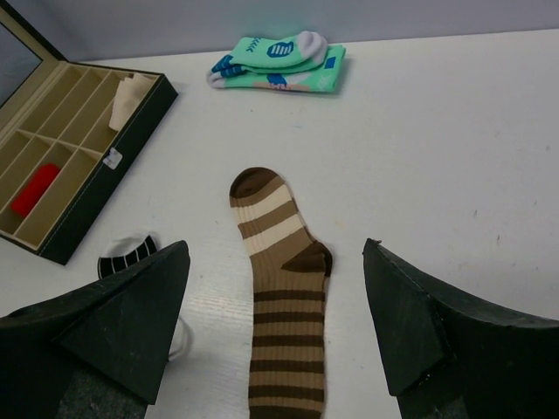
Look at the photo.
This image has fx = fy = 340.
(1) Straight-line distance, the black sock at (127, 253) to the point at (410, 140)?
(A) 16.2 inches
(B) 28.4 inches
Solution: A
(2) Next, the distance between the brown sock at (283, 305) and the point at (30, 257).
(A) 16.4 inches
(B) 28.2 inches
(C) 48.4 inches
Solution: A
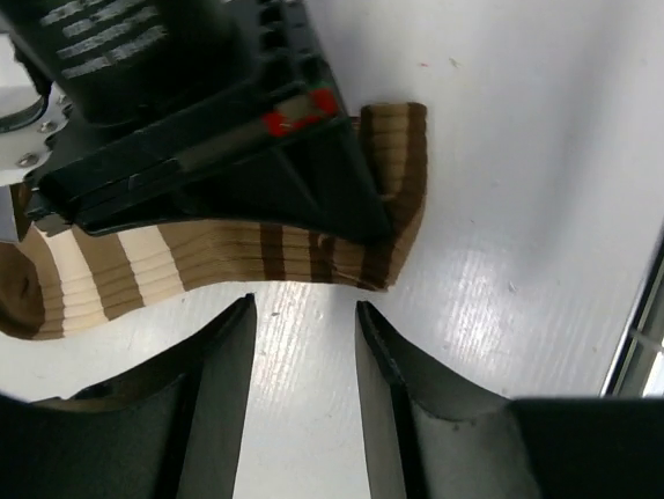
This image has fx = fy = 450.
(3) Straight-line distance, the white table at (510, 149) to the point at (332, 38)?
(A) 1.1 inches
(B) 2.1 inches
(C) 3.9 inches
(D) 0.6 inches
Solution: C
(4) Next, the distance between the point at (369, 178) and the sock at (152, 264).
(A) 5.0 inches
(B) 8.9 inches
Solution: A
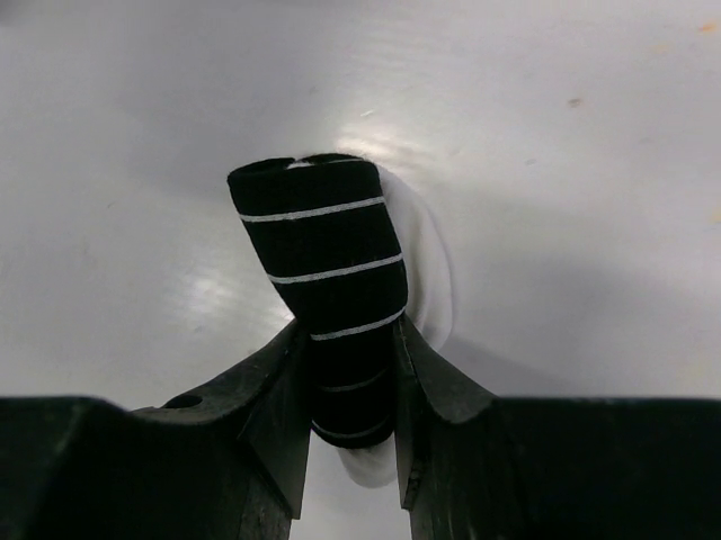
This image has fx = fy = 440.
(5) Straight-line distance, the black sock at (327, 270) to the point at (212, 83)?
(A) 3.6 inches
(B) 1.7 inches
Solution: A
(6) Next, the distance between the point at (412, 127) and the point at (373, 97).
Solution: 0.7 inches
